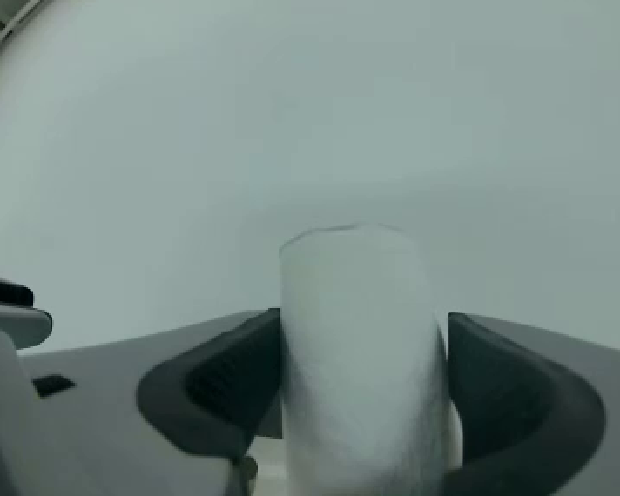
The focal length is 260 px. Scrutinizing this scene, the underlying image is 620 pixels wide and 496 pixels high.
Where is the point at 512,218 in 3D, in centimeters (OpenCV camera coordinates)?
(20.4, -2.1, 21.8)

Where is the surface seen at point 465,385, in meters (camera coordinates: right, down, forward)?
(0.048, 0.048, 0.077)

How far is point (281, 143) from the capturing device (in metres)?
0.29

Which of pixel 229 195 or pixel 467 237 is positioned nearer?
pixel 467 237

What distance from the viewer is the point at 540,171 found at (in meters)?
0.21

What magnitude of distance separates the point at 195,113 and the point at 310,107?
167 millimetres

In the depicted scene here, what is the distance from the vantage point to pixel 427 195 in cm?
24.4

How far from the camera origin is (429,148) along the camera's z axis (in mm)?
246

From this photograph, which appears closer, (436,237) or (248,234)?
(436,237)

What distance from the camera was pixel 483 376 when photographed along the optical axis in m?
0.07

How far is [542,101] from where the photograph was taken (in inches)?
8.19

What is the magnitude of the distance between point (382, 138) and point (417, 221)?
0.329 feet

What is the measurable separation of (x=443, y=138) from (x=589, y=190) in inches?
7.45

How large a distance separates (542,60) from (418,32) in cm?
18.5

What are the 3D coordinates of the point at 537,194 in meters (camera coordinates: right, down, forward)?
(0.238, -0.046, 0.210)

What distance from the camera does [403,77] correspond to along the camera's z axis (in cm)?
26.0

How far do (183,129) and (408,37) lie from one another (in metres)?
0.34

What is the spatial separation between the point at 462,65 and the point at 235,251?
1.164 feet

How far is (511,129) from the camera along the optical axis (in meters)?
0.22

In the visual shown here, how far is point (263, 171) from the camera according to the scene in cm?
29.4

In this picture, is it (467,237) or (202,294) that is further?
(202,294)
